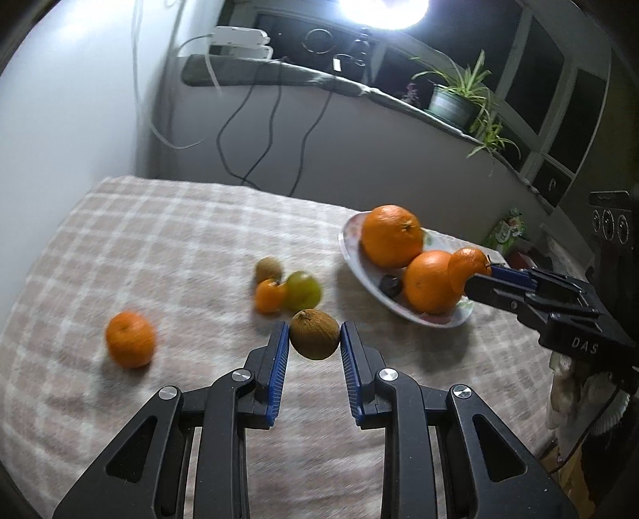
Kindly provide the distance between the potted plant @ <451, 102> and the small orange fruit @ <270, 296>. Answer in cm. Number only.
75.0
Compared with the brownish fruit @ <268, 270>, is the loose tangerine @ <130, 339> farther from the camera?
Nope
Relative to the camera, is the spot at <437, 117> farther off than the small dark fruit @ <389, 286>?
Yep
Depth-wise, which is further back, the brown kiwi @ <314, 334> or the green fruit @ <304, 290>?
green fruit
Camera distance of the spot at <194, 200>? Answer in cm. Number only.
28.1
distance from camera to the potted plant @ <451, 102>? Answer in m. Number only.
0.525
